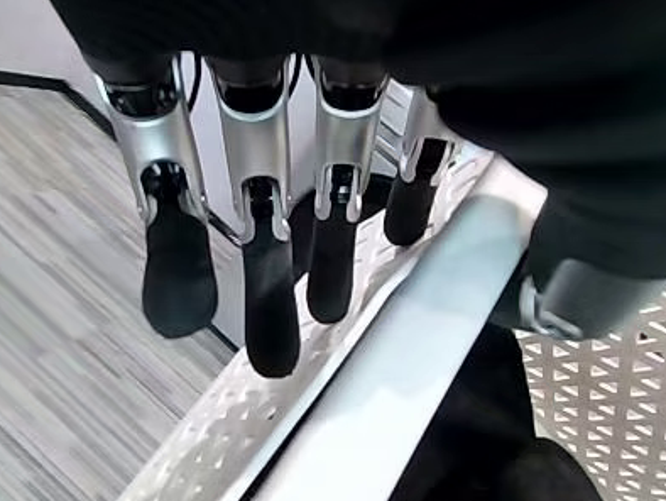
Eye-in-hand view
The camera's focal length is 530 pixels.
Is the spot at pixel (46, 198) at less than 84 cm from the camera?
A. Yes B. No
B.
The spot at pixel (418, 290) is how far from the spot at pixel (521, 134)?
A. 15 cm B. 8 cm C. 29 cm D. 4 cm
D.
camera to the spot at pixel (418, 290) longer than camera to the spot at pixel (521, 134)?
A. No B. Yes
B.
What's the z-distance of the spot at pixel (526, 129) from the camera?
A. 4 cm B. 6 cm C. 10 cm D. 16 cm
B.
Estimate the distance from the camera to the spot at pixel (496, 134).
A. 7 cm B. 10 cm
A.
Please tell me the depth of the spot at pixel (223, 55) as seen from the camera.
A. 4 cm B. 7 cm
B.
